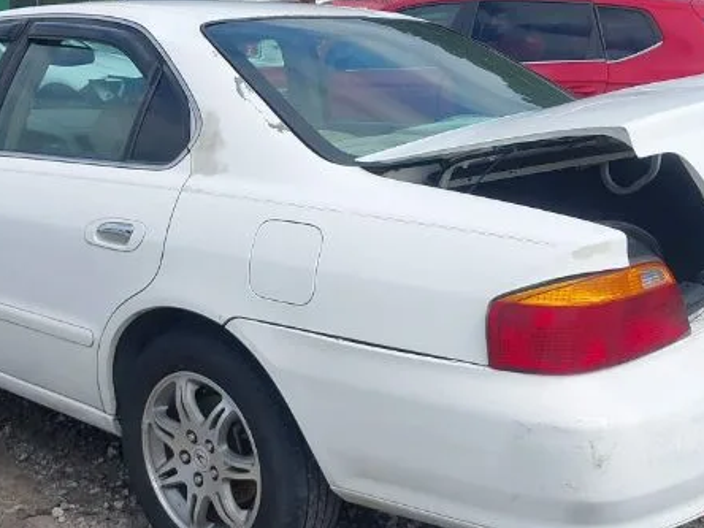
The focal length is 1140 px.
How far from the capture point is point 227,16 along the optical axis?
11.9ft

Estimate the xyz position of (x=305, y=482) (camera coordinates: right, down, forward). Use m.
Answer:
(-0.12, 0.57, 2.96)

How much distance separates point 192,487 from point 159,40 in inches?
52.6

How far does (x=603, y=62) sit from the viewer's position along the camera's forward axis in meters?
8.06

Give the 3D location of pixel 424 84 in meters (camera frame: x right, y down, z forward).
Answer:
(0.23, -0.58, 3.70)

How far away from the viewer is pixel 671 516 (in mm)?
2629

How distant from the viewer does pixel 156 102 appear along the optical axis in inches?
134

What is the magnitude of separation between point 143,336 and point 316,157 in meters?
0.78

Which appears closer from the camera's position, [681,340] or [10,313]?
[681,340]

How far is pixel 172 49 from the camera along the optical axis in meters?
3.40

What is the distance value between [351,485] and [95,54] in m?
1.69

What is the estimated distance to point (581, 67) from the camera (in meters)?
8.12

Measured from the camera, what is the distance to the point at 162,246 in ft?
10.3

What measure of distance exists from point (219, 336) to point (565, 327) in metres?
1.00

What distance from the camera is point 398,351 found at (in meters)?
2.65

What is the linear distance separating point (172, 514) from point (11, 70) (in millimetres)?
1641

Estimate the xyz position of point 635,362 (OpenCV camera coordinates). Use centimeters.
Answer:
(64, 22, 259)

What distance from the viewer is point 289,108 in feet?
10.5

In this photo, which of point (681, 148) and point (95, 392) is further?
point (95, 392)

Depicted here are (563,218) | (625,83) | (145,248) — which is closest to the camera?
(563,218)

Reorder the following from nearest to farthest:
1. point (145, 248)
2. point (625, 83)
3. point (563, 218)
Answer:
point (563, 218) < point (145, 248) < point (625, 83)

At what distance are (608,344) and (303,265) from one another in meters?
0.76

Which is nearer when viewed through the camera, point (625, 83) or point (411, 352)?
point (411, 352)
